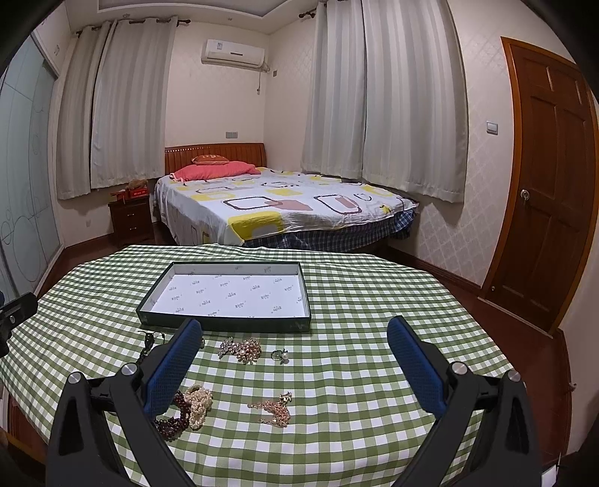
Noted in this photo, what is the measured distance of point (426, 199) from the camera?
147.5cm

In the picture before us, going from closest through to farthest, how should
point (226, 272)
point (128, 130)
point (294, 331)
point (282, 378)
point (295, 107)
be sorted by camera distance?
point (282, 378)
point (294, 331)
point (226, 272)
point (128, 130)
point (295, 107)

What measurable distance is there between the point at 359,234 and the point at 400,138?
0.898 meters

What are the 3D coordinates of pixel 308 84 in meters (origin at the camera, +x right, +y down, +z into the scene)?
(0.189, -1.936, 2.035)

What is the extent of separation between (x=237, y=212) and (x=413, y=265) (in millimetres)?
1481

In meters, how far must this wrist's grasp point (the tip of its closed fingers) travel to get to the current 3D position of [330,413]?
0.203

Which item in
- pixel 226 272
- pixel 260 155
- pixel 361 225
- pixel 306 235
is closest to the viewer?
pixel 226 272

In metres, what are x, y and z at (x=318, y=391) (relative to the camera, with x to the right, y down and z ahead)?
(0.037, 0.185, 0.276)

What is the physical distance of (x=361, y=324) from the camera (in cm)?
40.8

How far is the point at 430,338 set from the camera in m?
0.359

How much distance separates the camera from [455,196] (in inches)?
48.63

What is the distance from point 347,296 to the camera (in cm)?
49.0

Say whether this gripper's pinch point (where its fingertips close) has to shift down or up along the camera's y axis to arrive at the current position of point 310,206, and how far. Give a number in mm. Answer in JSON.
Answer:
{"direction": "up", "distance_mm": 269}

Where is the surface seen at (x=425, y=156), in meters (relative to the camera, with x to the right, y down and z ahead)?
(0.970, -0.730, 1.339)

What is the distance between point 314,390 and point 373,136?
1.900 m

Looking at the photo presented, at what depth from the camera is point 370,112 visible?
1.560 metres

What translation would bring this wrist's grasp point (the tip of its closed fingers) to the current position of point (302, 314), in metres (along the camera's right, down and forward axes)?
(0.020, 0.074, 0.301)

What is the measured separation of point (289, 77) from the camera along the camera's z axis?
220.2cm

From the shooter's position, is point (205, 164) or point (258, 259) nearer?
point (258, 259)

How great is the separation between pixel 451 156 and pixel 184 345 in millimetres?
1701

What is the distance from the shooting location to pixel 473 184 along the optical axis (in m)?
1.154

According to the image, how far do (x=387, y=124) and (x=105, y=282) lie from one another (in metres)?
1.962

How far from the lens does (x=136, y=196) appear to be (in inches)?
72.79

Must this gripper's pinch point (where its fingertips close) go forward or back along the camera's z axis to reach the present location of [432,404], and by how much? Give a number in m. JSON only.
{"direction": "back", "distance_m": 0.070}

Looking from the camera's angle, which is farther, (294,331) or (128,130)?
(128,130)

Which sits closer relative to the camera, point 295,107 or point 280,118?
point 295,107

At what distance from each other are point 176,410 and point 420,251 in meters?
1.860
